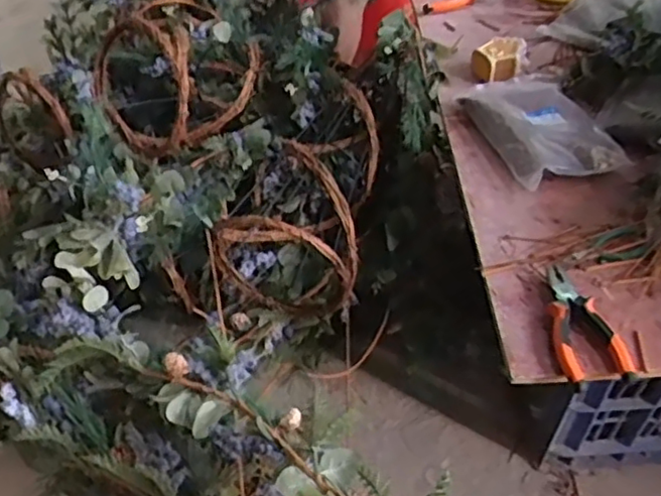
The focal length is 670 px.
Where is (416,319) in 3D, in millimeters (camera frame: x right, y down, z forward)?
(138, 114, 1060)

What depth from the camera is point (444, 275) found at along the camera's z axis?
3.495 ft

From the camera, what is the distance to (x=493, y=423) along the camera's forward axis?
113.2 cm

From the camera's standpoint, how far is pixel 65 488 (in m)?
0.949

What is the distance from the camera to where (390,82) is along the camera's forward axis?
1067mm

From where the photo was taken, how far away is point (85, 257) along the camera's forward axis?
0.800 m

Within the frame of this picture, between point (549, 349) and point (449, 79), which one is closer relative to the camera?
point (549, 349)

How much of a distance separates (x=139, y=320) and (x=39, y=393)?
0.391 meters

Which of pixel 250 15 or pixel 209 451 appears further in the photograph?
pixel 250 15

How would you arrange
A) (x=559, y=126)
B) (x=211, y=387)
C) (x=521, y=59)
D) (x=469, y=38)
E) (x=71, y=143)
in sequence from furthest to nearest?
(x=71, y=143)
(x=469, y=38)
(x=521, y=59)
(x=559, y=126)
(x=211, y=387)

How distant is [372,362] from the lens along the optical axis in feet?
3.904

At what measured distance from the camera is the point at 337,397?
1123 millimetres

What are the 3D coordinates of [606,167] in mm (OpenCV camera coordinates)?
(360, -105, 855)

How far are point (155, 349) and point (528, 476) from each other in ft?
2.026

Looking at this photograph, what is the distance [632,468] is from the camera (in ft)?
3.458

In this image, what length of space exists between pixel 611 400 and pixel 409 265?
1.144 feet

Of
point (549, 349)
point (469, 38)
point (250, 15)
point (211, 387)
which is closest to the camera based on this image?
point (549, 349)

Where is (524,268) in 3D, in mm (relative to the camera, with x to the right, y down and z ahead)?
(227, 24, 771)

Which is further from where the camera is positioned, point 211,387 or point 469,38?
point 469,38

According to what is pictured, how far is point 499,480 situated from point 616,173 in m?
0.525

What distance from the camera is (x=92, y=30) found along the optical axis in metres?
1.312

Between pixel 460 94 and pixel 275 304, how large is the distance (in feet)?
1.356

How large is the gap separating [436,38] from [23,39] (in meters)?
1.330
